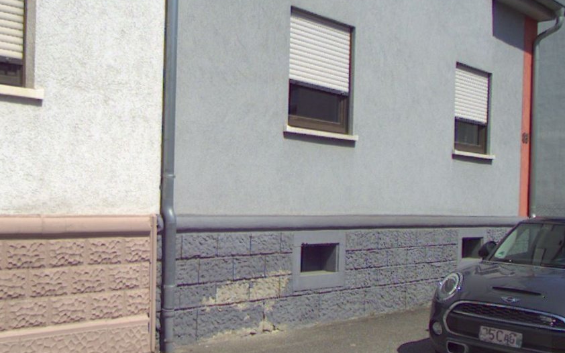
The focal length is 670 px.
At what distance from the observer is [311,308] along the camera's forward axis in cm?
782

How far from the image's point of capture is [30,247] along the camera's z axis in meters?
4.96

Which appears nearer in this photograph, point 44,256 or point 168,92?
point 44,256

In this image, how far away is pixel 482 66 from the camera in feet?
37.4

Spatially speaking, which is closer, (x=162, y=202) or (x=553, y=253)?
(x=162, y=202)

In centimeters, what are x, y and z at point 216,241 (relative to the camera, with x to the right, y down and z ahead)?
(-66, 62, 659)

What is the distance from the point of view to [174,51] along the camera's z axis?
6.06m

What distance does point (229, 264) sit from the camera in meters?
6.75

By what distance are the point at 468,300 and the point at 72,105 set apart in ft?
12.4

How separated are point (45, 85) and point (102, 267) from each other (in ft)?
5.11

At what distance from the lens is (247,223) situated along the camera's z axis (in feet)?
22.7

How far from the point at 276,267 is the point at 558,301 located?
266 cm

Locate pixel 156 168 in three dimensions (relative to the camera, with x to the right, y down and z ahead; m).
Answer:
(-1.16, -0.08, 6.07)

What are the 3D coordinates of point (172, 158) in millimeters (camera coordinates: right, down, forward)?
(-997, -165, 6030)

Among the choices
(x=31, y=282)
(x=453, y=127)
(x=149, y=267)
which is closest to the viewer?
(x=31, y=282)

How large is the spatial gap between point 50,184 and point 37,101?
658 mm

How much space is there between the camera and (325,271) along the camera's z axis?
26.5 feet

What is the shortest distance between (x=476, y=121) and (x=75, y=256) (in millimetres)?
8428

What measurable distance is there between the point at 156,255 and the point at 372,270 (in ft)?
12.1

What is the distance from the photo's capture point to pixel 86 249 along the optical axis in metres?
5.38

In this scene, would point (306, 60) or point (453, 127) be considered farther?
point (453, 127)

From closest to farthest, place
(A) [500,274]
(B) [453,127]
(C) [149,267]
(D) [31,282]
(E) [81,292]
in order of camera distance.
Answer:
(D) [31,282] < (E) [81,292] < (C) [149,267] < (A) [500,274] < (B) [453,127]

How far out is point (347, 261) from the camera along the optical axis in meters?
8.41
